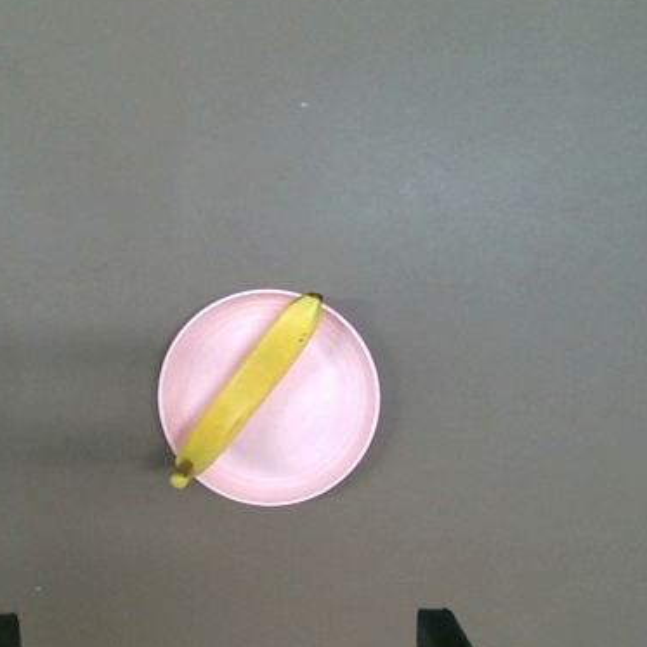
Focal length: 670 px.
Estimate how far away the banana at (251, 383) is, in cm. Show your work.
Physical size ~ 20.5 cm
Edges: (174, 484), (320, 294)
Size in pixels = sqrt((320 - 174)**2 + (484 - 294)**2) = 240 px
Depth = focal length * physical size / size in pixels = 670 * 20.5 / 240 = 57.2 cm
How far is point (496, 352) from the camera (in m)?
0.597
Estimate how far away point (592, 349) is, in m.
0.590
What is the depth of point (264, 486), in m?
0.626
